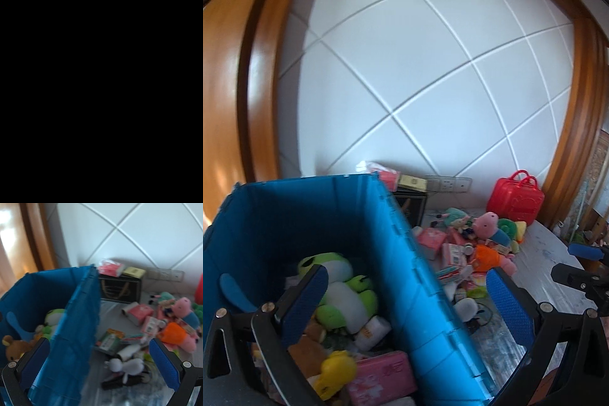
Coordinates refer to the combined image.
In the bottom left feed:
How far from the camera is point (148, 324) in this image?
0.52 m

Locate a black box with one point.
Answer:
(119, 290)

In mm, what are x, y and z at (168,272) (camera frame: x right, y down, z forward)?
(423, -199, 665)

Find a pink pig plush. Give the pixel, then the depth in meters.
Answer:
(186, 309), 0.450 meters

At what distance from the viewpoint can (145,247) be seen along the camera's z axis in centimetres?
61.6

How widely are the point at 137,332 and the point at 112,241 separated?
52.1 centimetres

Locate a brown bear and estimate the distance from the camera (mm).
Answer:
(13, 348), 312 mm

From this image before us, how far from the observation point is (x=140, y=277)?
0.60 metres

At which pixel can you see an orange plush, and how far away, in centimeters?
[174, 334], 43.7 centimeters

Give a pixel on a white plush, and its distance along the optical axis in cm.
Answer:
(127, 366), 38.2 cm

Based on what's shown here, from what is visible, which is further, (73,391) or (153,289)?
(153,289)

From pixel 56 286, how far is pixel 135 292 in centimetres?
41.8

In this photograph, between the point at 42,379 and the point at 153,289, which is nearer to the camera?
the point at 42,379

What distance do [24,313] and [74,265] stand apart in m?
0.47

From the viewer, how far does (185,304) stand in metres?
0.45

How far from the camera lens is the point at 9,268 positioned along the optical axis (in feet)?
3.23

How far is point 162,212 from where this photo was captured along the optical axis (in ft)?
1.47

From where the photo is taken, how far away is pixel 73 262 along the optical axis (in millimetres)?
792

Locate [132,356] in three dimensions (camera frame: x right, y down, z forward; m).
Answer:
(0.121, 0.197, 0.426)

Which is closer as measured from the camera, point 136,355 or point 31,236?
point 136,355

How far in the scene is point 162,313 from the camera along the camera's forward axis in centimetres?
55.6

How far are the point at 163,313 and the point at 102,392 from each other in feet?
1.49
